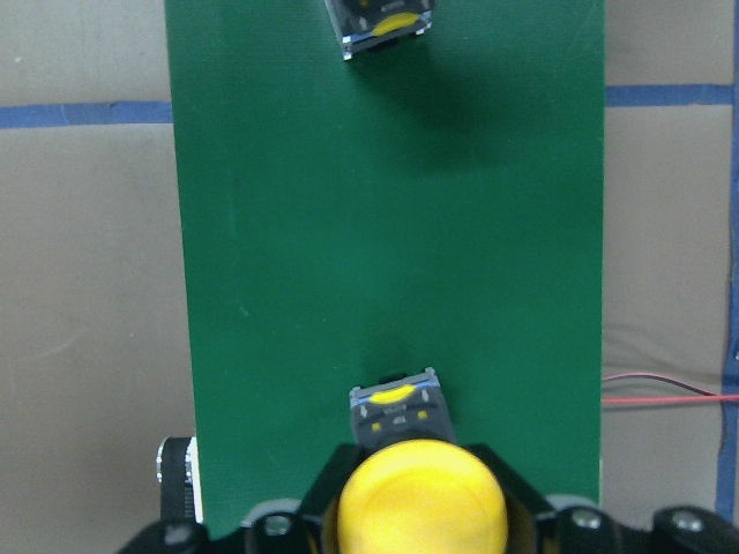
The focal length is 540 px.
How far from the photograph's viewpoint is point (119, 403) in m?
0.269

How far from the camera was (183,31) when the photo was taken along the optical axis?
0.585 feet

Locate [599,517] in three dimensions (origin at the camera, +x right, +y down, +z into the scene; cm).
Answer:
(4.7, 5.0, 11.1)

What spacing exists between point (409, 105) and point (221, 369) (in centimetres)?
11.4

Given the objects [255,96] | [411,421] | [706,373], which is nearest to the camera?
[411,421]

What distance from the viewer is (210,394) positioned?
7.59 inches

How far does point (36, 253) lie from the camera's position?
25.9cm

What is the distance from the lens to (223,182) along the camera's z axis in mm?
185

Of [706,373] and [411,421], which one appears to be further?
[706,373]

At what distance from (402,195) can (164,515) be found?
163 mm

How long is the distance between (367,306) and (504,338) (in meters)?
0.050

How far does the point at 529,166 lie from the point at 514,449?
103 millimetres

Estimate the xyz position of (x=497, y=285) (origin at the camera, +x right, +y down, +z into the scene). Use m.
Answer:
(0.044, 0.003, 0.191)

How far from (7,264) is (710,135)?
0.346m

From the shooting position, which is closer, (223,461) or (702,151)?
(223,461)

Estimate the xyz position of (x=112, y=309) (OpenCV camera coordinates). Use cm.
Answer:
(-12.7, 1.6, 26.3)

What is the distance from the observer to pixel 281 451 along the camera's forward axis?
197mm

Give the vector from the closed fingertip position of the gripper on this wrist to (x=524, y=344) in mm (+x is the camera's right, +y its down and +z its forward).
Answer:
(43, -33, 33)

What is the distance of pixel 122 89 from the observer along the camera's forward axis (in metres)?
0.252

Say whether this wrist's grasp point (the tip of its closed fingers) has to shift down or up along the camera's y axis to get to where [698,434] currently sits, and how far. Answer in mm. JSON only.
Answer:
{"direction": "down", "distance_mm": 24}

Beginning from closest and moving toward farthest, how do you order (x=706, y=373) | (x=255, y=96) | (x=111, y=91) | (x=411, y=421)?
(x=411, y=421), (x=255, y=96), (x=111, y=91), (x=706, y=373)

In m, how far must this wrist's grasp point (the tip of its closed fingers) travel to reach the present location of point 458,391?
0.044

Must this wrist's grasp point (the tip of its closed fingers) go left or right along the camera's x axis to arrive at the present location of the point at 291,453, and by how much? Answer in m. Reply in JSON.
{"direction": "left", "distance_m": 0.041}

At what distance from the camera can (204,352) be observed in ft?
0.626

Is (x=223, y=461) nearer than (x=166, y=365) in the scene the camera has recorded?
Yes

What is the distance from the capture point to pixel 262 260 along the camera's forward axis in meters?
0.188

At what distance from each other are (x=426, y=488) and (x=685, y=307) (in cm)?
20.5
